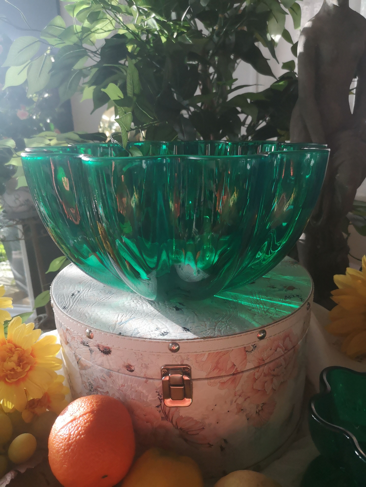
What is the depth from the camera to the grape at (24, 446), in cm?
35.2
